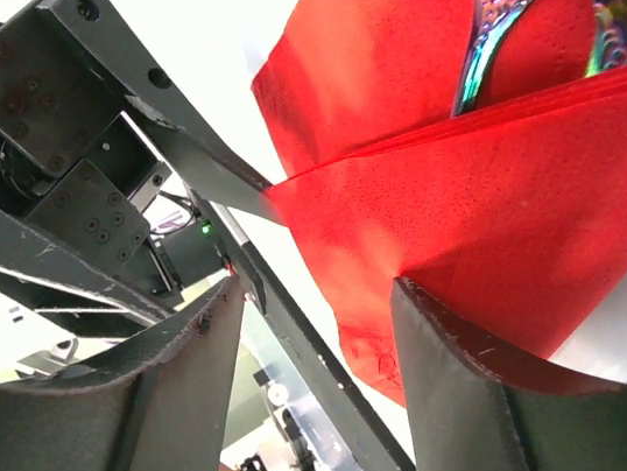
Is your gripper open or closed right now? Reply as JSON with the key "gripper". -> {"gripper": "open"}
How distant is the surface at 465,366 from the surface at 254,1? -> Approximately 16.4 cm.
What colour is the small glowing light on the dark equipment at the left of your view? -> The small glowing light is green.
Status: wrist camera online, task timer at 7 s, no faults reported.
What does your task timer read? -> 7 s
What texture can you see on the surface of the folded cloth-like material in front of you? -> Small dimpled dots
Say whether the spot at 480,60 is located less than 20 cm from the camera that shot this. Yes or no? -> Yes.
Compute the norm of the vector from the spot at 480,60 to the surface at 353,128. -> Approximately 6.3 cm.
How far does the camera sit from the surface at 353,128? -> Approximately 15.2 cm.
